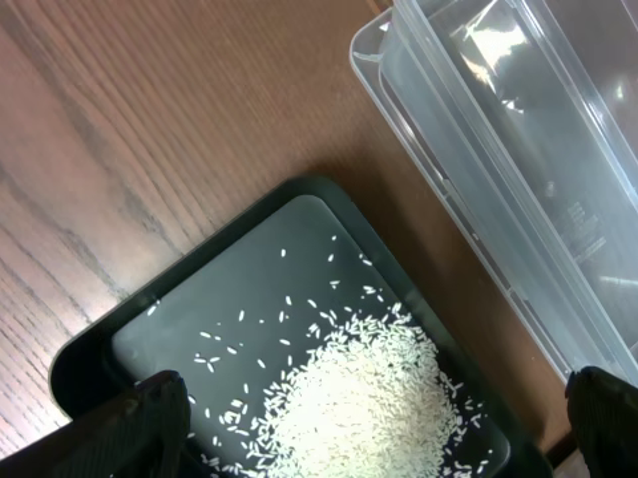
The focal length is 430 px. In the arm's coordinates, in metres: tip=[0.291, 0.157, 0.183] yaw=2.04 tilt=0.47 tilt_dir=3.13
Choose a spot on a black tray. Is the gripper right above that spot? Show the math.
Black tray: pixel (142, 340)
Going straight down, the gripper lands at: (306, 279)
Offset right in the picture: about -0.100 m
Offset up in the picture: about -0.037 m
Picture right, in the arm's axes = (cos(yaw), sin(yaw)) = (cos(2.04), sin(2.04)) = (-0.452, 0.892)
Picture up, in the arm's axes = (-sin(yaw), cos(yaw)) = (-0.892, -0.452)
Move = offset right * picture right + offset up * picture up = -0.100 * (-0.452, 0.892) + (-0.037) * (-0.892, -0.452) = (0.078, -0.072) m
Target = tip + move = (0.291, 0.157) + (0.078, -0.072) = (0.369, 0.085) m
Distance to move = sqrt(0.078^2 + (-0.072)^2) = 0.106 m
Lined up (within 0.02 m)? 0.106 >= 0.02, so no
